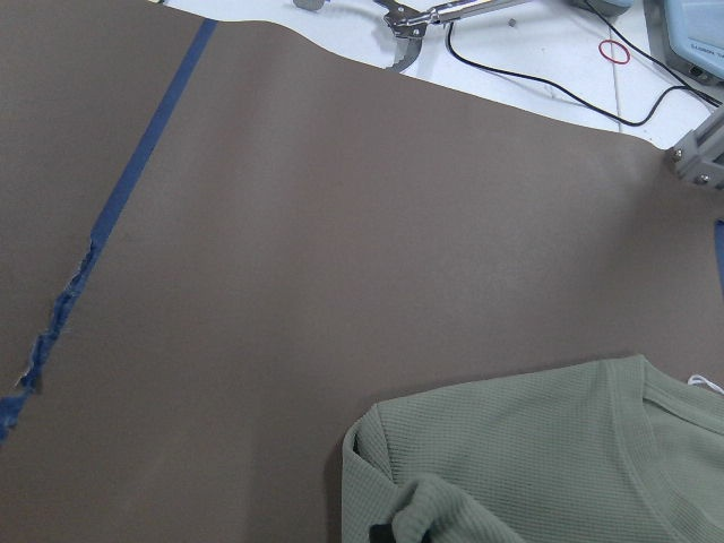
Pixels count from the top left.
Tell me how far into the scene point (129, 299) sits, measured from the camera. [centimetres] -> About 27.4 cm.
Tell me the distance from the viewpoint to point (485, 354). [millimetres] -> About 301 mm.
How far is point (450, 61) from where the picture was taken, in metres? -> About 0.577 m.
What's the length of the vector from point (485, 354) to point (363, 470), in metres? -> About 0.108 m.
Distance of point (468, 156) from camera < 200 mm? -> No.
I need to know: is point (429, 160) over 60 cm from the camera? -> No.
